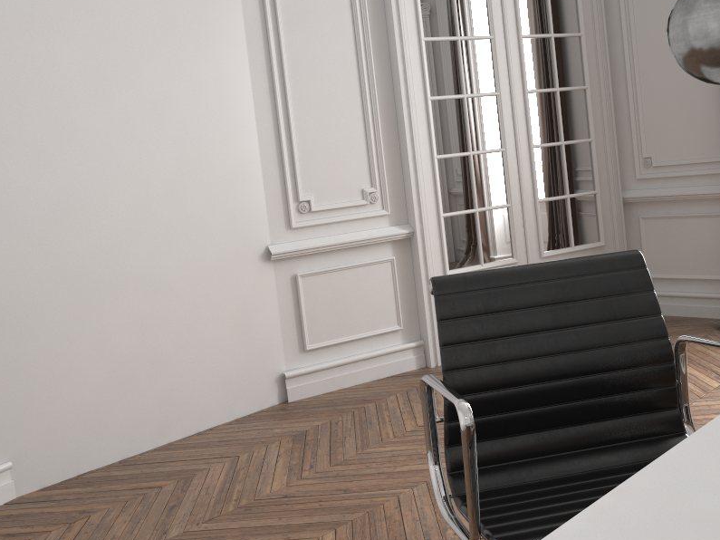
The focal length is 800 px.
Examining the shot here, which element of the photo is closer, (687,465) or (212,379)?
(687,465)

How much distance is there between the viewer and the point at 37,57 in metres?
3.33

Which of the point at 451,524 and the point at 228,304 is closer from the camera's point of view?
the point at 451,524

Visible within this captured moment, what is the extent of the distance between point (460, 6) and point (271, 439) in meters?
2.61

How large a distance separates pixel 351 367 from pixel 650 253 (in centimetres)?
217

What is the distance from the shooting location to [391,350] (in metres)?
4.46

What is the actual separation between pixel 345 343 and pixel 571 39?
7.78 ft

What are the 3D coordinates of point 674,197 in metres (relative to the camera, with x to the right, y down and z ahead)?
(1.96, -0.45, 4.91)

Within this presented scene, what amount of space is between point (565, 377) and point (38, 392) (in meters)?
2.47

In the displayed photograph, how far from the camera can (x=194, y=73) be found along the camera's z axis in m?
3.82

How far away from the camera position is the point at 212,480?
325 cm

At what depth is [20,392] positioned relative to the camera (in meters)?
3.34

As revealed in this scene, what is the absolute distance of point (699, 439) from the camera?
3.59 feet

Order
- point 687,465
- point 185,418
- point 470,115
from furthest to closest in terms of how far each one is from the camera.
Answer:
point 470,115 > point 185,418 > point 687,465

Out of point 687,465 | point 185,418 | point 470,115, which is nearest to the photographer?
point 687,465

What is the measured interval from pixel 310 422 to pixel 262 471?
0.58 m

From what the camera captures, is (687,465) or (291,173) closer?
(687,465)

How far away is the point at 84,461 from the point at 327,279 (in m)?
1.47

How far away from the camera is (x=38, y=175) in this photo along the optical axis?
3.35m

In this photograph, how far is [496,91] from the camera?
465 cm

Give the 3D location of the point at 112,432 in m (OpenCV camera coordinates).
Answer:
(-1.08, 0.71, 3.61)

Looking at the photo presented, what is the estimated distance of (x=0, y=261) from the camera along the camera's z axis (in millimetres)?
3260

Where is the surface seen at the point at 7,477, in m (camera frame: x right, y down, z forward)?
(-1.40, 0.82, 3.31)
